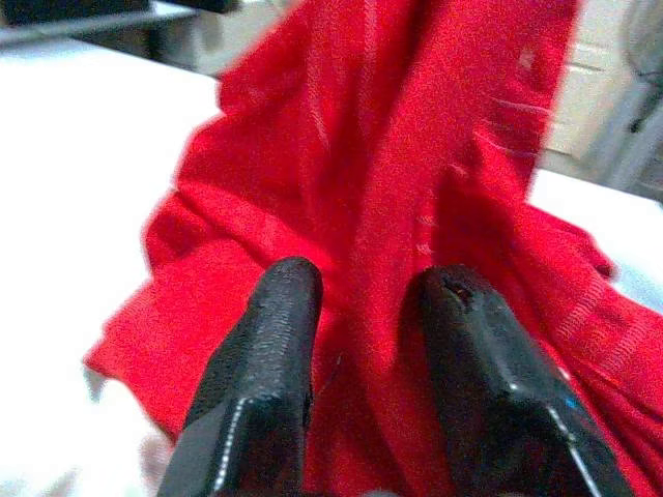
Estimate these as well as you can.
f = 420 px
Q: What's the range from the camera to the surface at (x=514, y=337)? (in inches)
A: 2.6in
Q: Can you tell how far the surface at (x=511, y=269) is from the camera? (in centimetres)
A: 10.4cm
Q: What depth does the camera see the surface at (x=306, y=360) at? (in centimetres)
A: 6.5cm
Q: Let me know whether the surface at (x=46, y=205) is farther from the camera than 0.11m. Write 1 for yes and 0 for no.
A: 1
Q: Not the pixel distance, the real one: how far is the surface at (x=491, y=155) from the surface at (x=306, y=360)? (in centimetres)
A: 7.2cm
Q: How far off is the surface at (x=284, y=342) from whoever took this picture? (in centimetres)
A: 6.4cm
